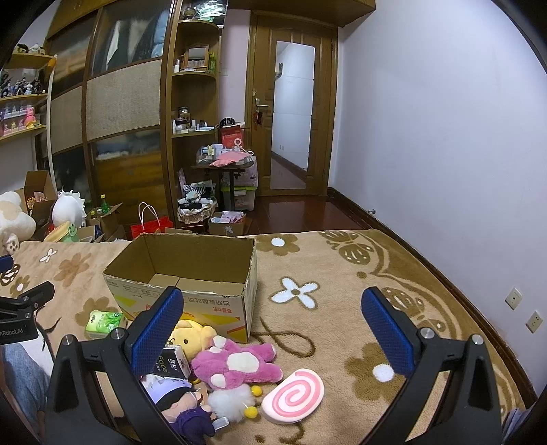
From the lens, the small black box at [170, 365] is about 0.206 m away.
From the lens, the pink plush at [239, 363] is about 0.225 m away.
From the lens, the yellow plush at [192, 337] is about 0.246 m away.
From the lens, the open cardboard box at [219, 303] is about 0.253 m away.
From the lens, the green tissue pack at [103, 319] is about 0.256 m away.
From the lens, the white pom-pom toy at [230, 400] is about 0.179 m away.
